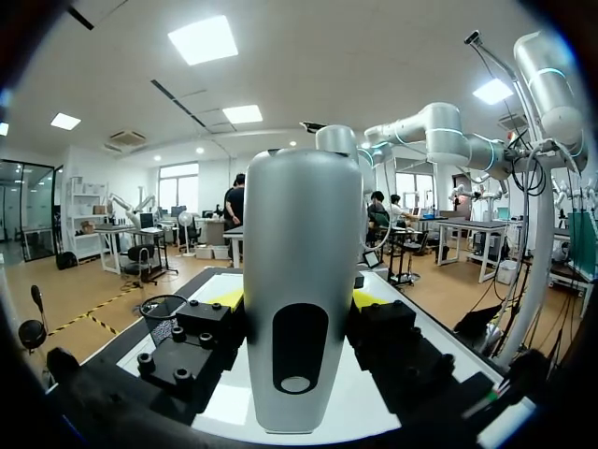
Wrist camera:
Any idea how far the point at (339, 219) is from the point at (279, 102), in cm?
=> approx. 320.9 centimetres
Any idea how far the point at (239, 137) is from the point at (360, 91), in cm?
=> approx. 274.1 centimetres
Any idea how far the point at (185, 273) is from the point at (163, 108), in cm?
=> approx. 268.1 centimetres
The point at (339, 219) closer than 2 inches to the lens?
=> no
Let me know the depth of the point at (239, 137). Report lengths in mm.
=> approx. 3967 millimetres
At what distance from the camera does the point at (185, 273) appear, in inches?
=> approx. 107.0 inches
